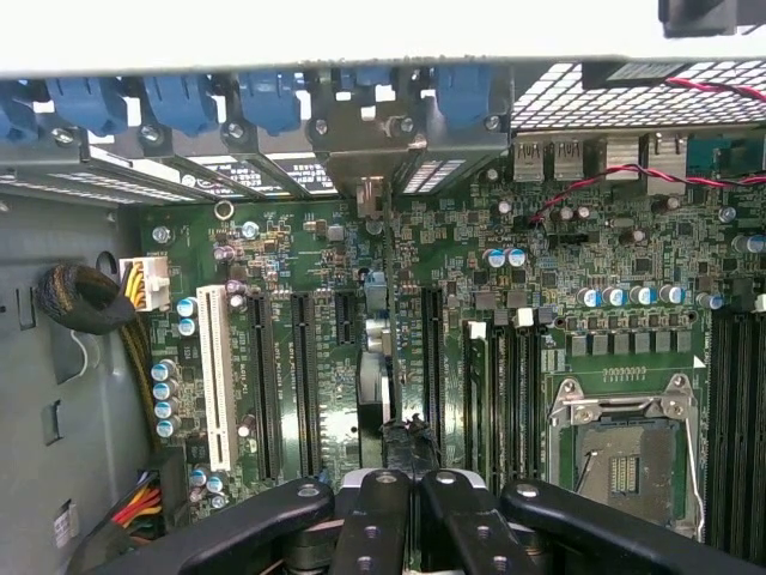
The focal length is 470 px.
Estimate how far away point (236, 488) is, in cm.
23.2
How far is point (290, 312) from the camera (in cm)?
22.5
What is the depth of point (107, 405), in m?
0.200
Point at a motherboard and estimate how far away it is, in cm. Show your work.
Position in the image: (552, 350)
Endpoints: (151, 323), (758, 348)
Span in pixels = √((758 - 151)² + (348 - 323)²) = 608 px
True span ≈ 29.7 cm
Distance = focal length × true span / span in pixels = 470 × 29.7 / 608 = 23.0 cm
